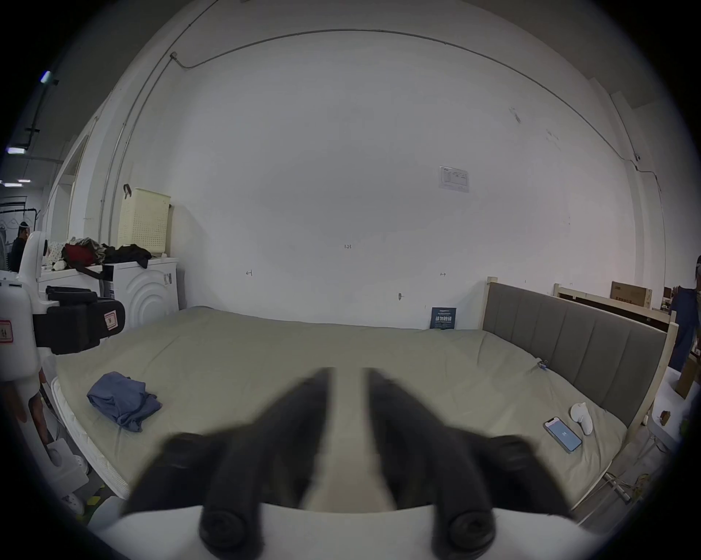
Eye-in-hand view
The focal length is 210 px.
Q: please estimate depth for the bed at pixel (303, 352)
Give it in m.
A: 0.794
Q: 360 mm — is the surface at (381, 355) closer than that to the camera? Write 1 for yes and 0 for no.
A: 0
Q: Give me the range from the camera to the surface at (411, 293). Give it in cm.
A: 123.9
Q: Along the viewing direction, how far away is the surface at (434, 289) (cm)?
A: 123.2
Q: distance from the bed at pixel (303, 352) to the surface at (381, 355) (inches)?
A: 12.6
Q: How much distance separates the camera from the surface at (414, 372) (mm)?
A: 674
